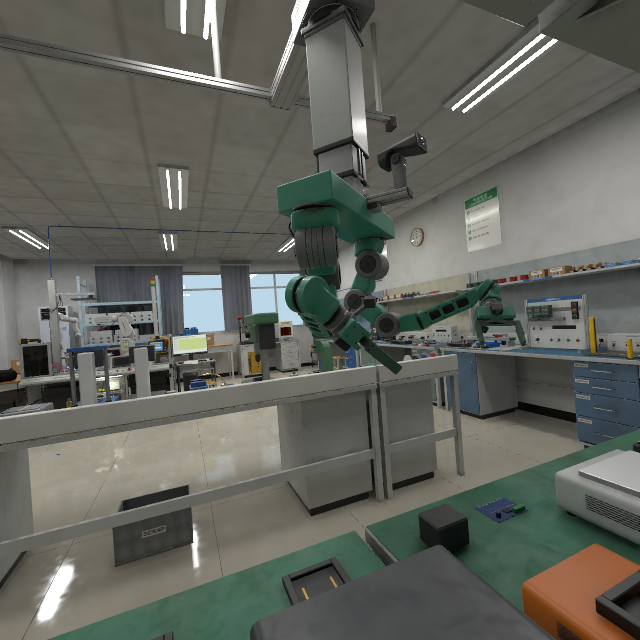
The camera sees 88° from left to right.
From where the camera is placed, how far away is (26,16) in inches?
70.30

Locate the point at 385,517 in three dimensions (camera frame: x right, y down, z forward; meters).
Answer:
(0.405, 1.223, 2.047)

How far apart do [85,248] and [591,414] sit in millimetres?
8088

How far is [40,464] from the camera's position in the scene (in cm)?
335.3

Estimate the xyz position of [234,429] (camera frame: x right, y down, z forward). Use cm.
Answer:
(-104.2, 133.5, 403.1)

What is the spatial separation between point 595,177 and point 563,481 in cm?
361.5

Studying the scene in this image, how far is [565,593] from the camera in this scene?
17.25 inches

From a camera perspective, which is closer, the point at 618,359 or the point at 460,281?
the point at 618,359

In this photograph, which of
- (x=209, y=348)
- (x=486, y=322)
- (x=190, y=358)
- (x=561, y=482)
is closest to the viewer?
(x=561, y=482)

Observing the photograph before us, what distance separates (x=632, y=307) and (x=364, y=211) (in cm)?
318.3

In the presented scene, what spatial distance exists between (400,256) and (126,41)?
186.61 inches

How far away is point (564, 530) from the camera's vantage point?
2.122 feet

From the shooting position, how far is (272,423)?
4161mm

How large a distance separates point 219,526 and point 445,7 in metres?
3.396

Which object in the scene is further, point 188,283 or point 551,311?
point 188,283

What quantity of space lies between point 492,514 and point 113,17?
9.221 ft

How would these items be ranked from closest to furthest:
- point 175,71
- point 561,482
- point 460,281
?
point 561,482 < point 175,71 < point 460,281

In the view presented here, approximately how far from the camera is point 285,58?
148.4cm

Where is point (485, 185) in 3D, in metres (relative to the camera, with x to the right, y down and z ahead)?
(2.109, -1.714, 4.213)

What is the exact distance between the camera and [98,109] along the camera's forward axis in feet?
8.387

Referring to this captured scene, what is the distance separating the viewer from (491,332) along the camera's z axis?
425.1 cm

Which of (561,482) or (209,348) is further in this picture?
(209,348)

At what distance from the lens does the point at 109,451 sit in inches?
141.07
